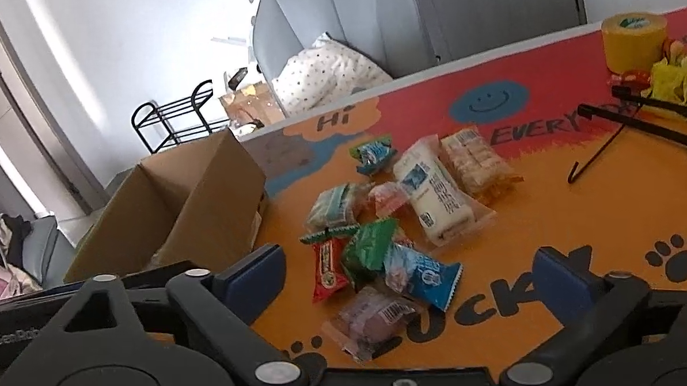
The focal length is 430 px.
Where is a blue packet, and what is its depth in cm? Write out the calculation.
Location: (413, 271)
Endpoints: (384, 261), (455, 288)
Size in the image = √((455 - 384)² + (288 - 261)²) = 76 px
Real size ≈ 5.5 cm
Distance = focal length × real size / size in the image = 430 × 5.5 / 76 = 31.1 cm
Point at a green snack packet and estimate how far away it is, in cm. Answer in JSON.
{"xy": [362, 256], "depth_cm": 30.5}
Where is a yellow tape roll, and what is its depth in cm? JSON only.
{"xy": [634, 38], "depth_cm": 40.2}
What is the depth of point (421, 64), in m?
1.059
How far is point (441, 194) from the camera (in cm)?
34.3
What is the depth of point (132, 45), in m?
2.096
